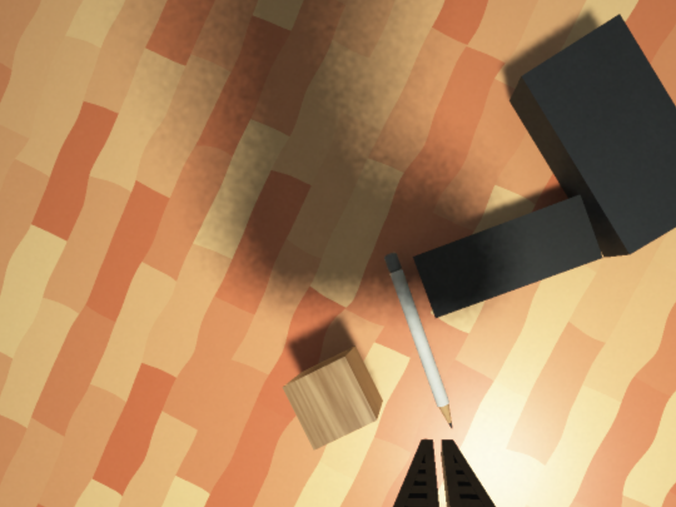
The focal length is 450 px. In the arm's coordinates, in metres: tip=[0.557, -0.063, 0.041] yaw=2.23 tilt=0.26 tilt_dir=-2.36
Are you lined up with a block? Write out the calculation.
Block: pixel (334, 398)
Going straight down, the gripper lands at: (430, 381)
Gap right in the picture ≈ -0.045 m
Gap up in the picture ≈ -0.003 m
Picture right, in the arm's axes = (cos(yaw), sin(yaw)) = (cos(2.23), sin(2.23)) = (-0.612, 0.790)
Picture up, in the arm's axes = (-sin(yaw), cos(yaw)) = (-0.790, -0.612)
Move = gap right × picture right + gap up × picture up = -0.045 × (-0.612, 0.790) + (-0.003) × (-0.790, -0.612) = (0.030, -0.034) m
Goal = tip + move = (0.557, -0.063) + (0.030, -0.034) = (0.587, -0.097) m
Length of the move = √(0.030² + (-0.034)²) = 0.045 m
Lined up (within 0.02 m)? 0.045 ≥ 0.02, so no
